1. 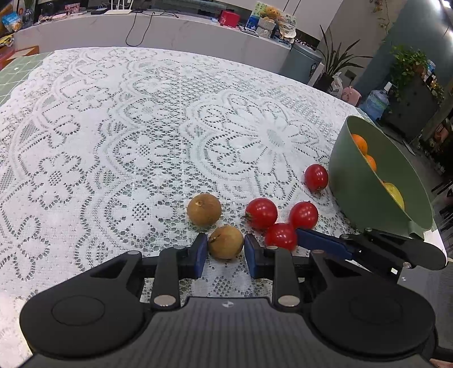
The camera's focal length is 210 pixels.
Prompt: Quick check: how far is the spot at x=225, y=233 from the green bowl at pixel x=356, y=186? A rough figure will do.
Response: 16 cm

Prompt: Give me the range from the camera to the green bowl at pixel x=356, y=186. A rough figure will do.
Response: 20 cm

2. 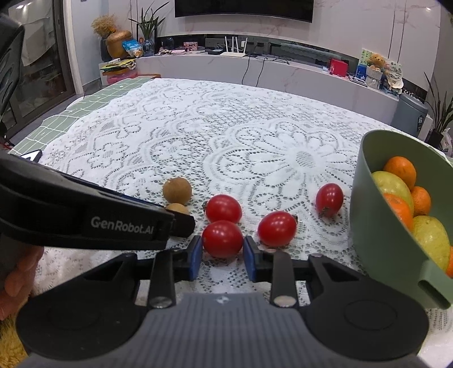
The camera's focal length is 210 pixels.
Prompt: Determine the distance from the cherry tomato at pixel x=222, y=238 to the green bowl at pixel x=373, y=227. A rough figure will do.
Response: 10 cm

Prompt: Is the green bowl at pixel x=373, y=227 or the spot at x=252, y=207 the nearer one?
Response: the green bowl at pixel x=373, y=227

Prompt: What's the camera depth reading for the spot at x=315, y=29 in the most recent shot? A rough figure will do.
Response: 124 cm

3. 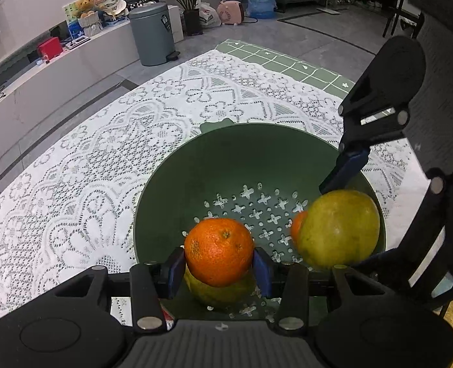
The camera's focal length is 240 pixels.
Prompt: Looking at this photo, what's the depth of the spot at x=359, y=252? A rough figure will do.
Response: 14 cm

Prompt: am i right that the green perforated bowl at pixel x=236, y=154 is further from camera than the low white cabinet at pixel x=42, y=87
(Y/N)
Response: N

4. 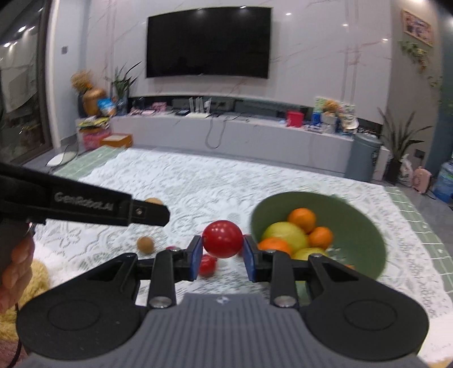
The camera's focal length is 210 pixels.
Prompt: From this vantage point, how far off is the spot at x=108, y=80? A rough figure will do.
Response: 203 cm

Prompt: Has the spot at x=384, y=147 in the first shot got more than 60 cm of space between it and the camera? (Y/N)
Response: N

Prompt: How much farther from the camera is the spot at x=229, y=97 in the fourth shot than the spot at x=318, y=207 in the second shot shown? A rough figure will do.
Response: 169 cm

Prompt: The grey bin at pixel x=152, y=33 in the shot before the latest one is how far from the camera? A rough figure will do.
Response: 123 cm

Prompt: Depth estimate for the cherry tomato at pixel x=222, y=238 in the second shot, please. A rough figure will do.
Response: 13 cm

